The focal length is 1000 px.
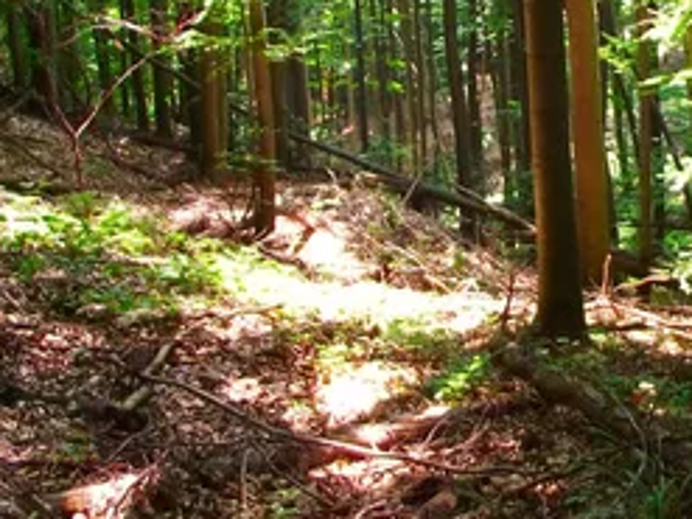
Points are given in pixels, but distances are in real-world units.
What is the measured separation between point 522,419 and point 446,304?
11.6 feet

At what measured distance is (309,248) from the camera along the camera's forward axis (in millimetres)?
10996

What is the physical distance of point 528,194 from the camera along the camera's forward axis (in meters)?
19.6

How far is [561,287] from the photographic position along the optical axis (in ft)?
24.3

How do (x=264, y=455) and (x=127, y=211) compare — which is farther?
(x=127, y=211)

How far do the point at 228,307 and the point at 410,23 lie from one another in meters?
16.9

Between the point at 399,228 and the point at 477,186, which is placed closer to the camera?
the point at 399,228

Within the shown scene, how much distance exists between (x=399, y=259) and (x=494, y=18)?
9.26 metres

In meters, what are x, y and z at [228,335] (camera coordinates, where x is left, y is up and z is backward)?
(0.82, -0.53, -7.82)

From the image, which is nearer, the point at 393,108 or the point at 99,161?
the point at 99,161

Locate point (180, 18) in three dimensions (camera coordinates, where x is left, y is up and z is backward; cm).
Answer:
(191, 285, -1210)

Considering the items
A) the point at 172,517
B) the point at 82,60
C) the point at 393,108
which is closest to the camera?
the point at 172,517

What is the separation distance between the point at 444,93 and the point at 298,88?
70.2 feet

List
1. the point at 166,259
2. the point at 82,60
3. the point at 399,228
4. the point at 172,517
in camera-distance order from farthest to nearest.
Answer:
the point at 82,60, the point at 399,228, the point at 166,259, the point at 172,517

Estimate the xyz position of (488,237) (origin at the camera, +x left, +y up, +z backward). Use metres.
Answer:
(-2.21, 0.34, -15.45)

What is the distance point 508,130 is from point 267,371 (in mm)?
17013

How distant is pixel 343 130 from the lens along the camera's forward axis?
30029 mm

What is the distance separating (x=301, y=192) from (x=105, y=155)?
8.17 feet

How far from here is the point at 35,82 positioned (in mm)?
14266

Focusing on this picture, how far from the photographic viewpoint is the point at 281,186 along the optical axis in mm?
13611

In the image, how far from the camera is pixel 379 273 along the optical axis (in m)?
10.7

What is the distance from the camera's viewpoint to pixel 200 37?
9958 millimetres

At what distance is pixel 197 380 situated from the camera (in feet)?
22.5
